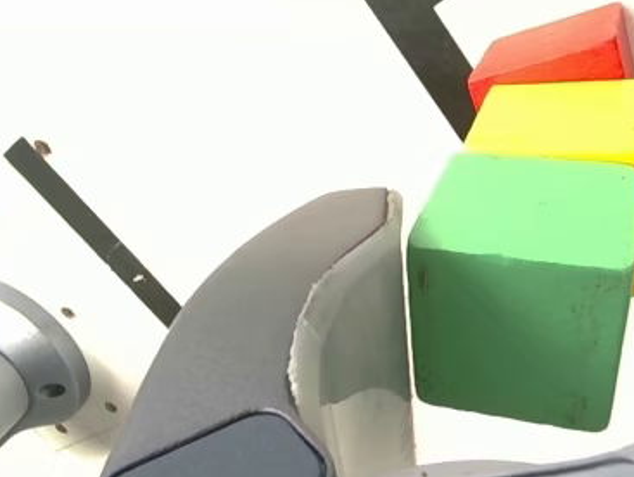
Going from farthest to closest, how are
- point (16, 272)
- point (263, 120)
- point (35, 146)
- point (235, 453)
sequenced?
point (16, 272), point (35, 146), point (263, 120), point (235, 453)

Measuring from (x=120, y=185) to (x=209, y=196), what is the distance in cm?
4.5

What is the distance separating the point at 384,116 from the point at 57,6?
13.5 centimetres

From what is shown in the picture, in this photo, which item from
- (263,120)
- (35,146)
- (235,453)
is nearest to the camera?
(235,453)

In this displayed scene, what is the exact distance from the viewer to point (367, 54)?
23.3 centimetres

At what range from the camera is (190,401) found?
0.253ft

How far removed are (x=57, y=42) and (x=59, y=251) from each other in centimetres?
11.2

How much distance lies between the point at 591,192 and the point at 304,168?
158 mm

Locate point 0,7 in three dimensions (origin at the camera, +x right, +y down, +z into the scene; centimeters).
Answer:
(-12.4, -9.1, 28.5)

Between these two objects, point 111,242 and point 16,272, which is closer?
point 111,242

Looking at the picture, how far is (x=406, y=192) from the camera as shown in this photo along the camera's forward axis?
0.26m

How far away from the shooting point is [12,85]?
30.4 cm

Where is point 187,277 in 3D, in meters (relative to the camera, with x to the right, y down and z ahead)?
(-0.060, 0.019, 0.327)

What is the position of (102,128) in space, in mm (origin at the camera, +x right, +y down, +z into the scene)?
(-89, -46, 298)

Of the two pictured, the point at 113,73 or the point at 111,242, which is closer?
the point at 113,73

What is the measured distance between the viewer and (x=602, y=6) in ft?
0.64

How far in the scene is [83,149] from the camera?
1.010 ft

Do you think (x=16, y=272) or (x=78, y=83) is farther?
(x=16, y=272)

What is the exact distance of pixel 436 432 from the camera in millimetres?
320

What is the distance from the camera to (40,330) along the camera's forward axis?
37.9 cm

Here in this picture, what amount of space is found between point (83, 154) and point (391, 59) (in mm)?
152

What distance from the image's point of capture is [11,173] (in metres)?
0.33

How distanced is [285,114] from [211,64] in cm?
3.3
